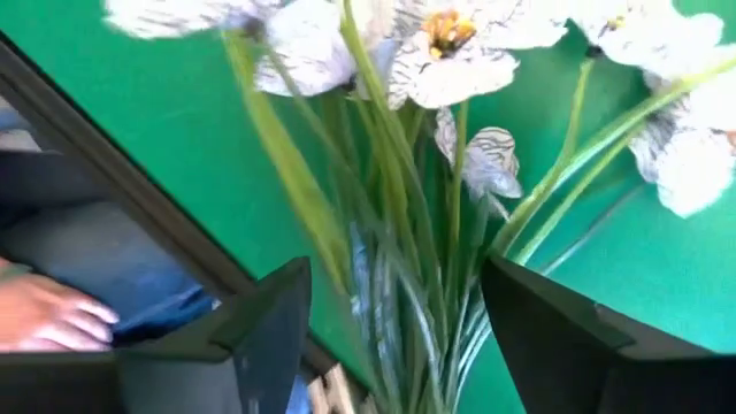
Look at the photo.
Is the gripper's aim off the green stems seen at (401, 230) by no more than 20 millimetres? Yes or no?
yes
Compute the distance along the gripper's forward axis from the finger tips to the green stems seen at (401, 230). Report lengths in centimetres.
0.5 centimetres
